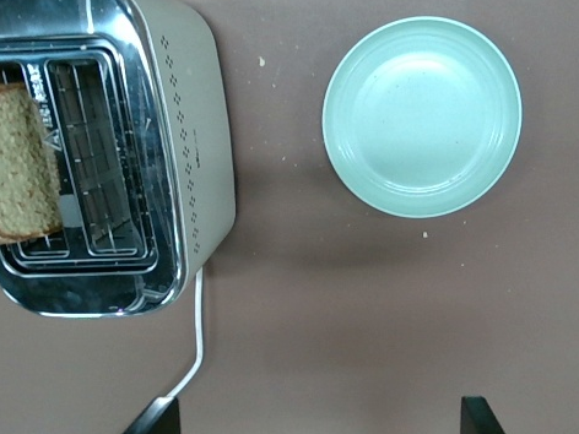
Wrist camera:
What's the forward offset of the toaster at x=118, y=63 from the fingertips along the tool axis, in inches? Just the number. 6.3
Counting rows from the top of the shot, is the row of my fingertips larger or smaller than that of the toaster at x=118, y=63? larger
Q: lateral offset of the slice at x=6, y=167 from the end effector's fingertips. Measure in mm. 224 left
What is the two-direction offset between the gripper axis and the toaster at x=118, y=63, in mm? 144 left, 157 up
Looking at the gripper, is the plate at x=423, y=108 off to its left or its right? right
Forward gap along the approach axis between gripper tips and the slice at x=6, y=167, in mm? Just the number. 162
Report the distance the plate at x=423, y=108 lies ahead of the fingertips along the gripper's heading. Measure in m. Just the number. 0.338
